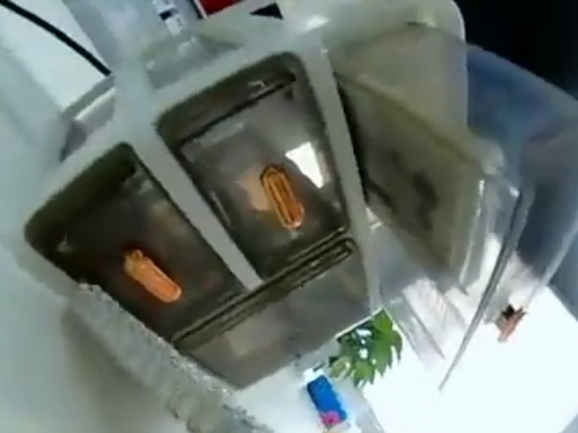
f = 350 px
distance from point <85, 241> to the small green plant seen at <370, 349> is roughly 84.0 cm
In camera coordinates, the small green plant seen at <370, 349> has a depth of 82.8 cm.
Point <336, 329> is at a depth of 23.9 cm.
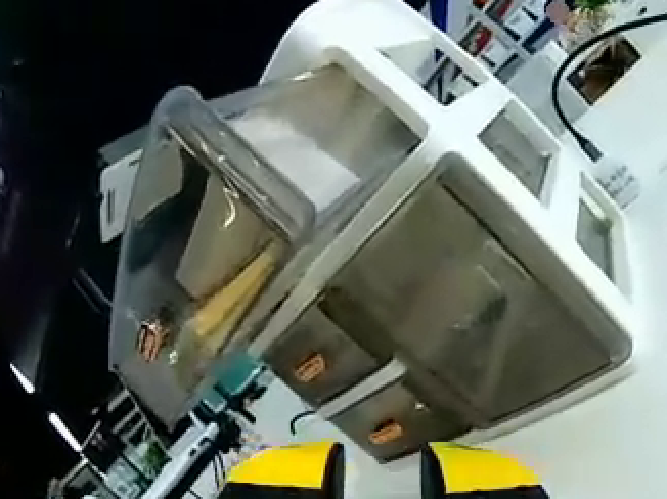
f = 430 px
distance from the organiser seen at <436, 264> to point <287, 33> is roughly 12.8 cm
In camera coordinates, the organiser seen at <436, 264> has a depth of 19.8 cm.
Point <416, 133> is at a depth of 17.6 cm.
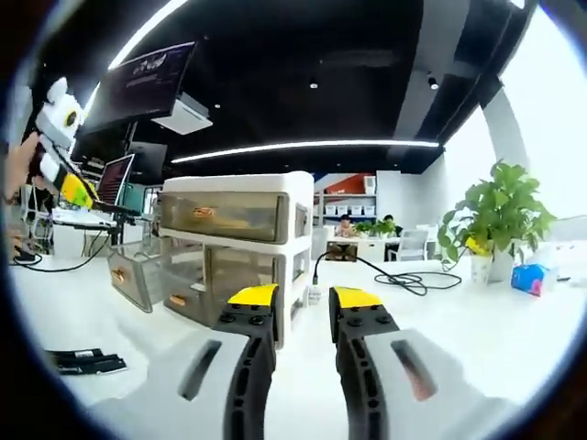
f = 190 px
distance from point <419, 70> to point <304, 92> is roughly 170.7 cm
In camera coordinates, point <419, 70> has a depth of 161.5 cm.
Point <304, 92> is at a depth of 259.1 cm.
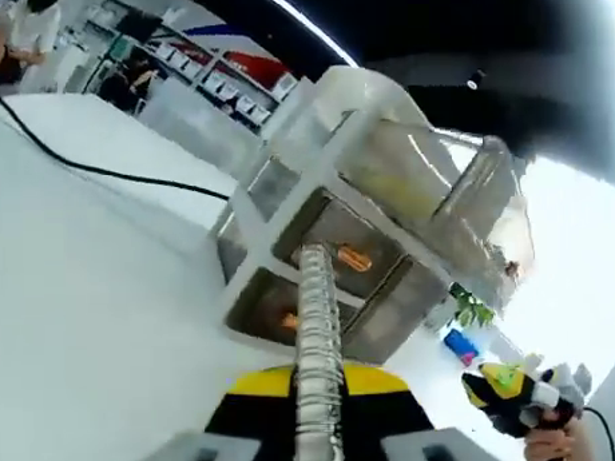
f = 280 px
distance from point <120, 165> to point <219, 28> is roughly 491.6 cm
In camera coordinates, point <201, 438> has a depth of 5.7 cm.
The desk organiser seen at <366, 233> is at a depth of 21.9 cm.
